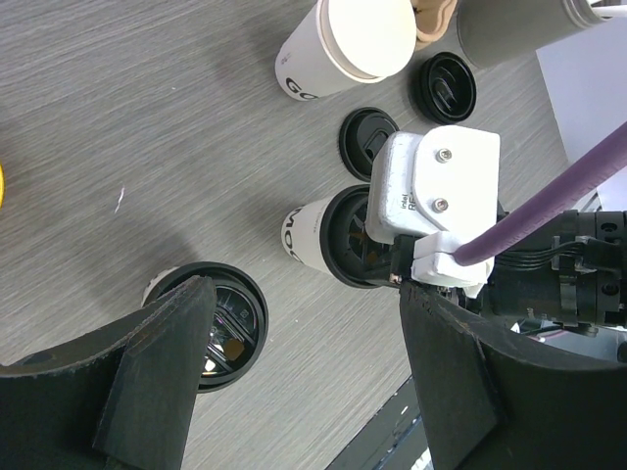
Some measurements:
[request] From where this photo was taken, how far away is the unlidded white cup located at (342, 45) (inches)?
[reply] 11.5 in
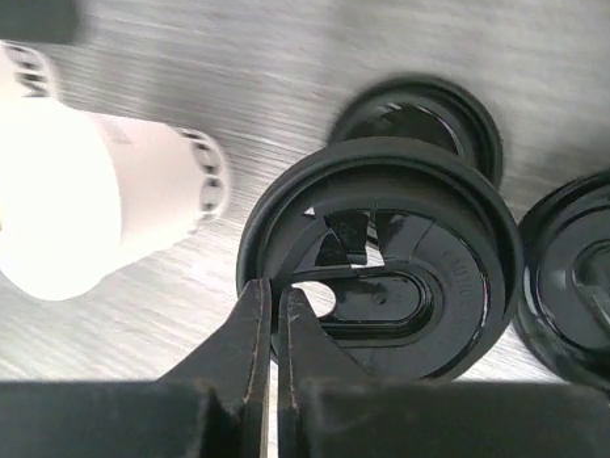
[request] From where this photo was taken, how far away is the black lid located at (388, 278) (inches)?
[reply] 5.7 in
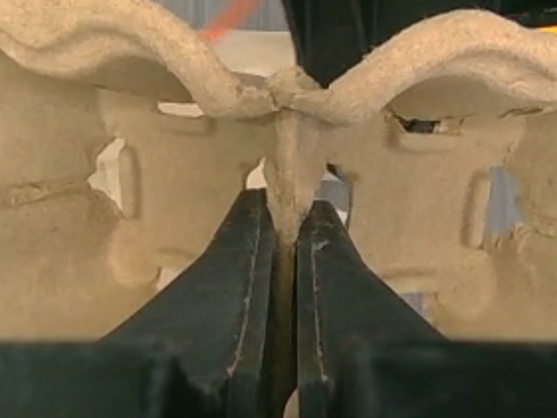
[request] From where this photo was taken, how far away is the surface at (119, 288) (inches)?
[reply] 8.2 in
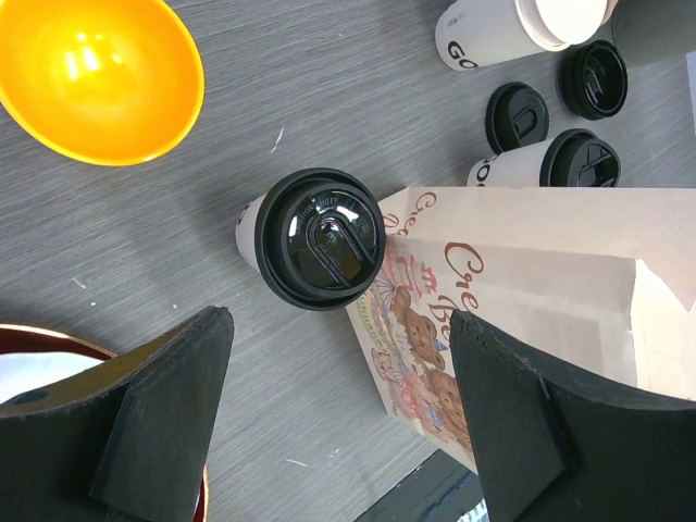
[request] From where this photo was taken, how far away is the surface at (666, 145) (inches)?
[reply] 25.4 in
